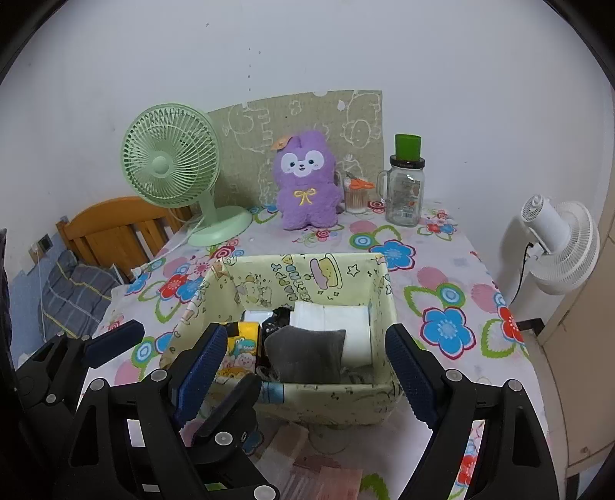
The distance between the lens and the point at (x=208, y=441) is 0.066 metres.
Seen from the camera, the point at (x=113, y=298) lies at a depth of 0.561 metres.
The point at (x=301, y=307) appears at a camera distance of 0.257 metres.
Between the point at (x=371, y=203) and the point at (x=431, y=377), the one closer to the camera is the point at (x=431, y=377).
